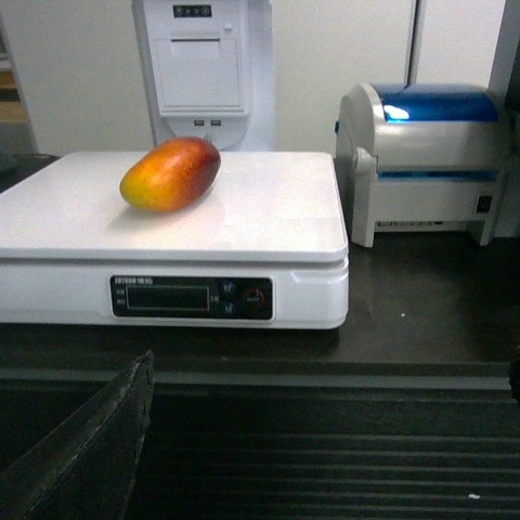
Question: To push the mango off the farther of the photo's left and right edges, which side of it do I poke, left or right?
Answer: Left

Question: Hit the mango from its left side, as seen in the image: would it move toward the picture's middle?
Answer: Yes

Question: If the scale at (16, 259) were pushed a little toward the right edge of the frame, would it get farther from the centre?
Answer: No

